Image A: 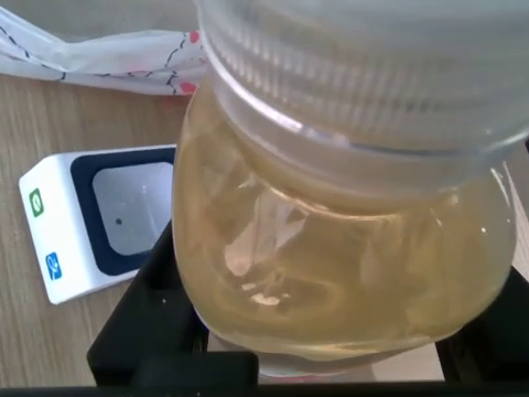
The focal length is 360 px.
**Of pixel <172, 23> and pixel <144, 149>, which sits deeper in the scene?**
Looks like pixel <172, 23>.

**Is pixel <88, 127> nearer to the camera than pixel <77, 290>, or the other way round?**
Pixel <77, 290> is closer.

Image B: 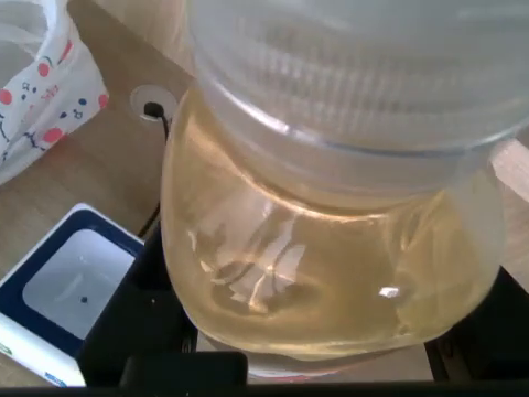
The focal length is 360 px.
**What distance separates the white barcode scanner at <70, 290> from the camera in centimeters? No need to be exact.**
Depth: 26 cm.

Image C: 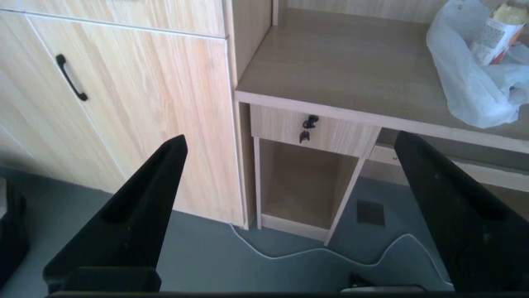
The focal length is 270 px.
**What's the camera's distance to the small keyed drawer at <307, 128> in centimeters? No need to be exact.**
It's about 60 cm away.

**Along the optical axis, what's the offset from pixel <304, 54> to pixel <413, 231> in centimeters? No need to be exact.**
Just about 43 cm.

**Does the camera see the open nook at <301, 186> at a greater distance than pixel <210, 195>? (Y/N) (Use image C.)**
Y

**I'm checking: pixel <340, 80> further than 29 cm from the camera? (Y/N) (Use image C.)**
Y

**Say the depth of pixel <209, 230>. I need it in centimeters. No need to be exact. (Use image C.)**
Close to 111 cm.

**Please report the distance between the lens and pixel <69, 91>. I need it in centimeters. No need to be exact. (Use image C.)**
It's 70 cm away.

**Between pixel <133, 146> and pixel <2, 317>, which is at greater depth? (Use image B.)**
Pixel <133, 146>, it's more distant.

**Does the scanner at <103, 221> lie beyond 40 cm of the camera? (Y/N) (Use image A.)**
N

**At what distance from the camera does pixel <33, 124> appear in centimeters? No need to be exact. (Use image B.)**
Close to 30 cm.

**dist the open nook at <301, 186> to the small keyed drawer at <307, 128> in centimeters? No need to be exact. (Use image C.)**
Straight line: 55 cm.

